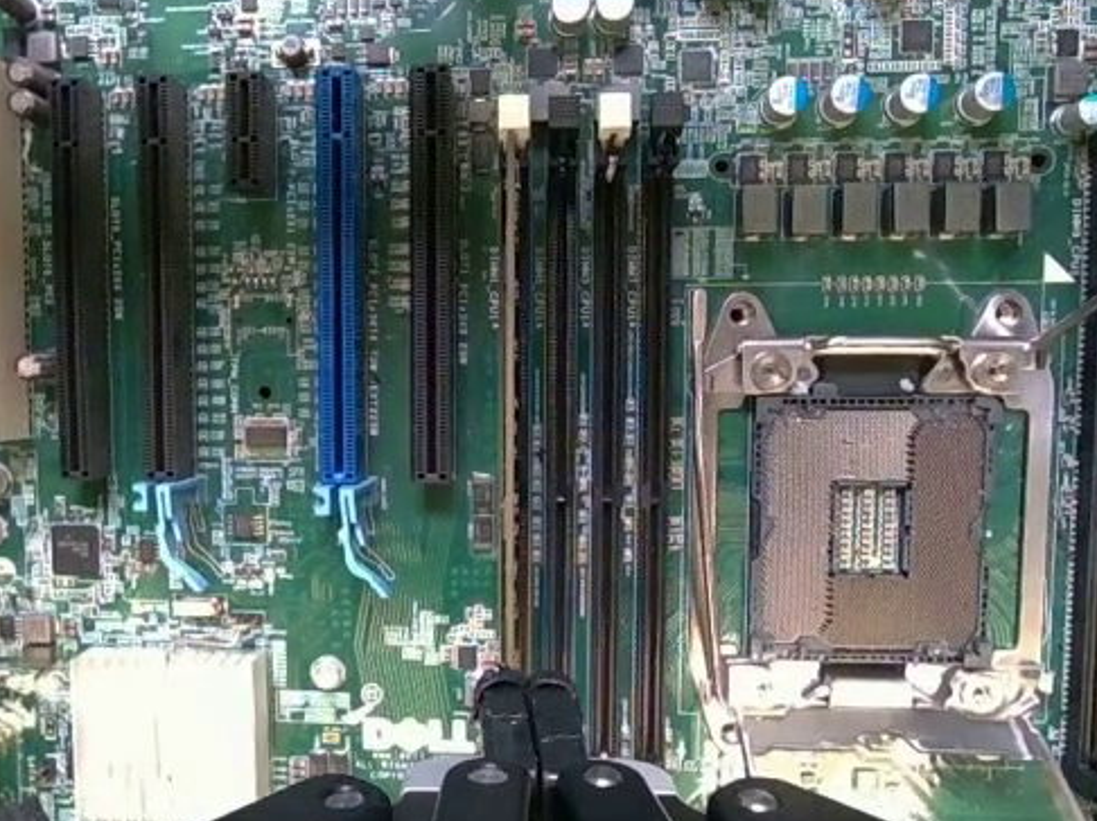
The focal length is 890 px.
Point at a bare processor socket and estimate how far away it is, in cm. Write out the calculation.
Pixel: (867, 528)
Edge pixels: (870, 657), (875, 400)
Span in the image = √((875 − 870)² + (657 − 400)²) = 257 px
Actual span ≈ 5.7 cm
Depth = focal length × actual span ÷ span in the image = 890 × 5.7 ÷ 257 = 19.7 cm
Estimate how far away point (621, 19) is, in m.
0.186
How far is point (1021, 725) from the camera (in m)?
0.187
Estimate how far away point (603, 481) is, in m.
0.198
